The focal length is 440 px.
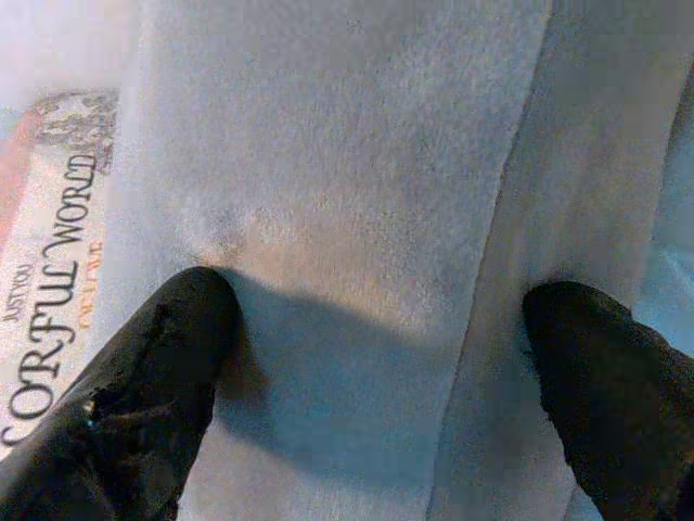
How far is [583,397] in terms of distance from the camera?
0.250 feet

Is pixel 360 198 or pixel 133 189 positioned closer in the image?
pixel 360 198

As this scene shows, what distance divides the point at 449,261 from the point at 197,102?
0.059 meters

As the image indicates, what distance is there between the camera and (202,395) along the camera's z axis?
0.244 feet

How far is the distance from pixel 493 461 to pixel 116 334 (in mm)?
79

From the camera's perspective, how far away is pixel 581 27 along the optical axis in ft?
0.226

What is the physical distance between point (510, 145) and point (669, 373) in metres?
0.042

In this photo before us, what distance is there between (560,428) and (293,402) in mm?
53

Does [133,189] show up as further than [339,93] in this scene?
Yes

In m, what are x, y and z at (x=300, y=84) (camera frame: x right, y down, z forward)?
(-0.008, -0.031, 0.077)

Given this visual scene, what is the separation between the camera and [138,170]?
0.102 meters

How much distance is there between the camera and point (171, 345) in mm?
71

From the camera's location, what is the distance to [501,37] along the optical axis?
66 millimetres

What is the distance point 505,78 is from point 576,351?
0.163 feet

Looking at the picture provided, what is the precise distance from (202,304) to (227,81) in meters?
0.043

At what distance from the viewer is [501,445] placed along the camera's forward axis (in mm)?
93

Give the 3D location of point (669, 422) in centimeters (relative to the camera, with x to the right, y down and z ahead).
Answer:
(4.5, 2.3, 6.1)

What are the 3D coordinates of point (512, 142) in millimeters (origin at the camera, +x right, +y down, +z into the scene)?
(27, -18, 70)

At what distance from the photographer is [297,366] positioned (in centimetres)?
9.1

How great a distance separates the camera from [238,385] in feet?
0.309
